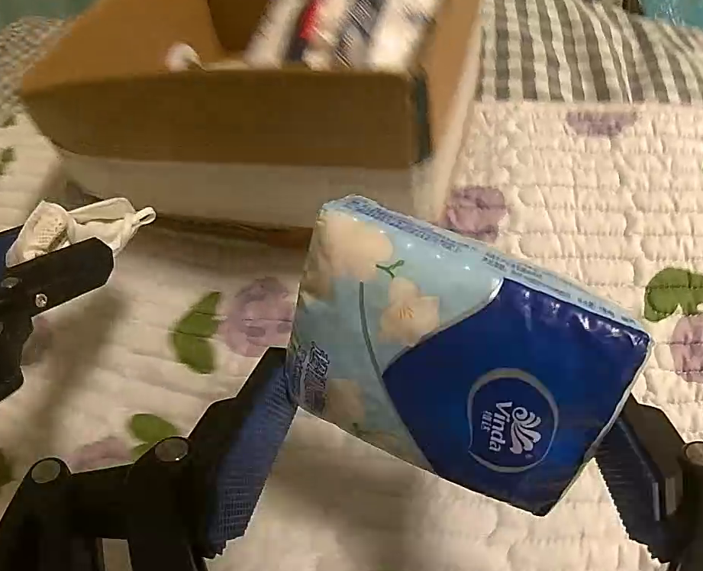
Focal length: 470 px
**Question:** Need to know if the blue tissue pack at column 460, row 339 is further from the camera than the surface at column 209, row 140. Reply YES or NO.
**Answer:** NO

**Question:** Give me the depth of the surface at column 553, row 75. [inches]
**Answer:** The surface at column 553, row 75 is at a depth of 10.8 in.

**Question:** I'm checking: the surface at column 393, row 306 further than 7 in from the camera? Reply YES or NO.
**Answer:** NO

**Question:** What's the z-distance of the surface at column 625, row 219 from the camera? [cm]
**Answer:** From the viewpoint of this photo, the surface at column 625, row 219 is 21.1 cm away.

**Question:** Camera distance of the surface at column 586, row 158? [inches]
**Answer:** The camera is separated from the surface at column 586, row 158 by 9.2 in.

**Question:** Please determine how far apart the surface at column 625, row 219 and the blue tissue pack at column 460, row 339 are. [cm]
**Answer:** The segment joining the surface at column 625, row 219 and the blue tissue pack at column 460, row 339 has a length of 17.4 cm.

